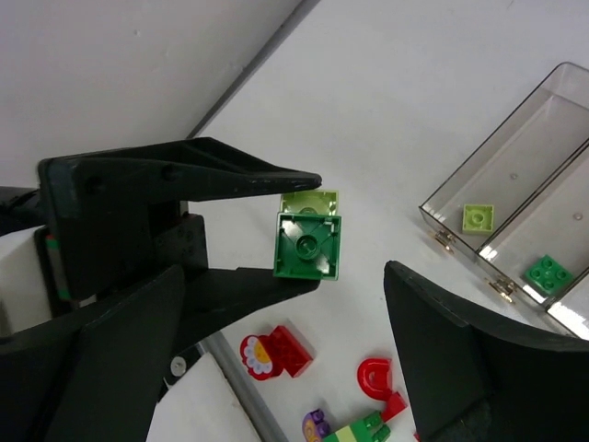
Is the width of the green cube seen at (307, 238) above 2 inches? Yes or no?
no
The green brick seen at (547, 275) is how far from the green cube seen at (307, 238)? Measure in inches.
approximately 12.4 inches
